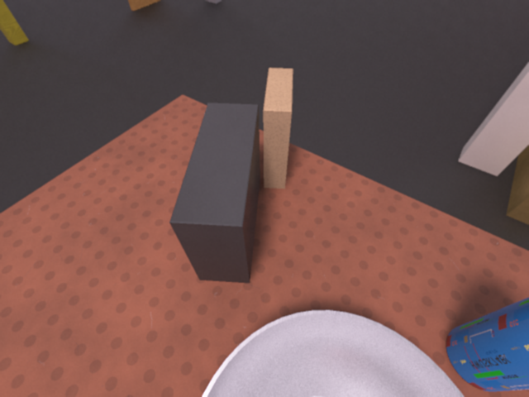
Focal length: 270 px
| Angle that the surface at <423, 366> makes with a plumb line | 8 degrees |
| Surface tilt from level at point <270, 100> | 0 degrees |
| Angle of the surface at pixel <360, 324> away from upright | 8 degrees |
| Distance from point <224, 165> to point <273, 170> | 0.120 m |
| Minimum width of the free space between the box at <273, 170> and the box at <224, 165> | 0.006 m |
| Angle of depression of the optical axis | 53 degrees |
